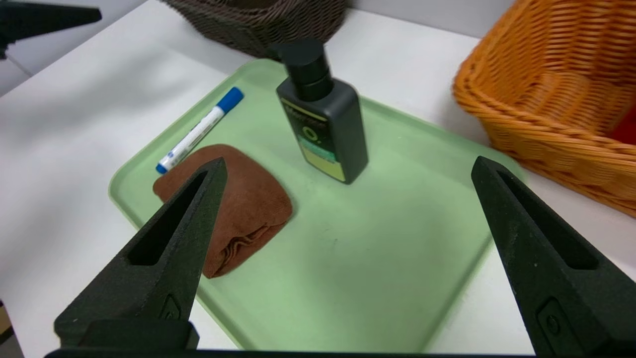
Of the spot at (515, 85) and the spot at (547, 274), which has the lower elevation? spot at (515, 85)
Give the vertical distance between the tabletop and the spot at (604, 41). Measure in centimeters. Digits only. 4.3
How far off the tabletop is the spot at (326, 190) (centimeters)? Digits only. 0.0
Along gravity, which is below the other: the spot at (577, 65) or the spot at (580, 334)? spot at (577, 65)
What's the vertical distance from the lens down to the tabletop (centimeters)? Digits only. 27.0
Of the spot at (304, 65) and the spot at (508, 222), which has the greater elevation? spot at (508, 222)
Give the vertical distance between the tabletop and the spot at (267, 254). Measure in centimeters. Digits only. 0.0
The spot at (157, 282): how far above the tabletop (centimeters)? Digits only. 21.0
